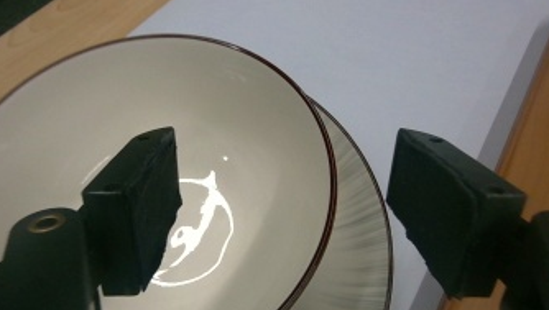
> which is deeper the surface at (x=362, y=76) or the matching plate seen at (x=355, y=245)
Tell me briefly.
That's the surface at (x=362, y=76).
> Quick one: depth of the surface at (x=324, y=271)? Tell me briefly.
Around 15.2 centimetres.
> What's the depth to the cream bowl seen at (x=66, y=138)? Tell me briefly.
13.4 centimetres.
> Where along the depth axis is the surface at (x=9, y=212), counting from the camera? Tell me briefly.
It's 11.3 centimetres away.
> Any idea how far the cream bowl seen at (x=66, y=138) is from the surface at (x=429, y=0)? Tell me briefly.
Just about 25.8 centimetres.
